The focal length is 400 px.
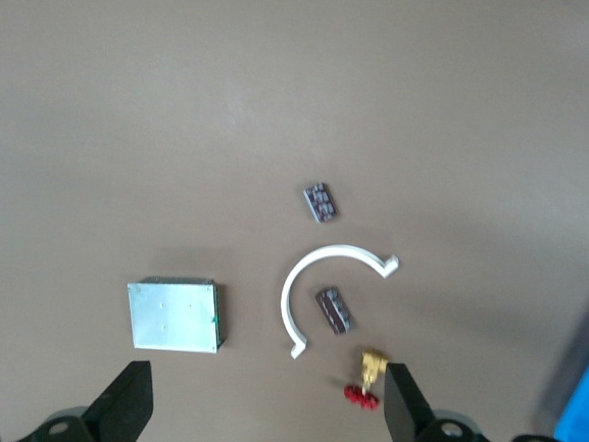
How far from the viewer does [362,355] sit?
55.9 cm

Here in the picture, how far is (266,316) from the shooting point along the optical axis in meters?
0.576

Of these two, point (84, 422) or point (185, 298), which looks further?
point (185, 298)

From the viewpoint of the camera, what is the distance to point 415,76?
0.505 metres

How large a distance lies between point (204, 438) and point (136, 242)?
33.0cm

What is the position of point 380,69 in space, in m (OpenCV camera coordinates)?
(0.109, -0.193, 0.511)

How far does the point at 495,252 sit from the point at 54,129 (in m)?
0.650

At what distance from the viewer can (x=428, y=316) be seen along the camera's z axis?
540mm

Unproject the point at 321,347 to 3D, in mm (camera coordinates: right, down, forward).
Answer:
(38, 184, 569)

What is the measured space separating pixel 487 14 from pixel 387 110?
0.523 feet

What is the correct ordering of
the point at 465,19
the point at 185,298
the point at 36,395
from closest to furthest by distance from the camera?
the point at 465,19 < the point at 185,298 < the point at 36,395

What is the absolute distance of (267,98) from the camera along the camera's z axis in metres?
0.537

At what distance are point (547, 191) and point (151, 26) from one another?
1.860 feet

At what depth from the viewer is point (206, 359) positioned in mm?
599

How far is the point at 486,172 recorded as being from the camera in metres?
0.506

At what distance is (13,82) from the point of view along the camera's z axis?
589 millimetres

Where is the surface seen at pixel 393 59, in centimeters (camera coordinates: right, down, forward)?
(12.5, -20.4, 50.7)

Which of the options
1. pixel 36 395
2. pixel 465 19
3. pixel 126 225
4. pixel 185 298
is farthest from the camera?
pixel 36 395

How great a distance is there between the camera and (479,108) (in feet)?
1.635

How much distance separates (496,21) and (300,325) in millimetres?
465

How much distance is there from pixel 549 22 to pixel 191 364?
664mm

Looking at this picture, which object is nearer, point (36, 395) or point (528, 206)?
point (528, 206)

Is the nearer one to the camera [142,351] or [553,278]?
[553,278]
